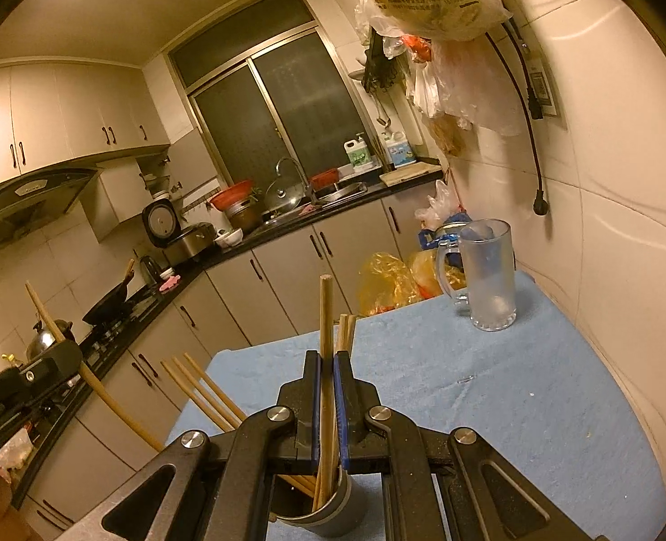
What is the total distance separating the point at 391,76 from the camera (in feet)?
3.839

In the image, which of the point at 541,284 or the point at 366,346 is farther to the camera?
the point at 541,284

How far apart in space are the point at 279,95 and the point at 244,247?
3.742 feet

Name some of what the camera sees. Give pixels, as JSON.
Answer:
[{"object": "frosted glass mug", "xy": [487, 275]}]

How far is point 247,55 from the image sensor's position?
4.892ft

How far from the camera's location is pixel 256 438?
2.45 inches

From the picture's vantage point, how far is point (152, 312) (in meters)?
1.059

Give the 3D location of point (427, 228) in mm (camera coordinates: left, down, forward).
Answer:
(-396, -177, 1103)

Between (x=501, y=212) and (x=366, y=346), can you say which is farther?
(x=501, y=212)

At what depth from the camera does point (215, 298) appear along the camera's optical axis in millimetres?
1557

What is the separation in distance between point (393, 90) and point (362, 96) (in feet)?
0.953

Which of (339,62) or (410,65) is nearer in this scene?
(410,65)

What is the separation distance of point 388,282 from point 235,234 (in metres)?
1.089

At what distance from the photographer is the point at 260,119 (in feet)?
5.645

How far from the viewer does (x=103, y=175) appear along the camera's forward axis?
1.113 metres

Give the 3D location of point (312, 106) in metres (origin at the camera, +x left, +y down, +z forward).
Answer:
(0.132, -1.147, 1.688)

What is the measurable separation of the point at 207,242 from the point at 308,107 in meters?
1.149

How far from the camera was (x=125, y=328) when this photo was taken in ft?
3.147
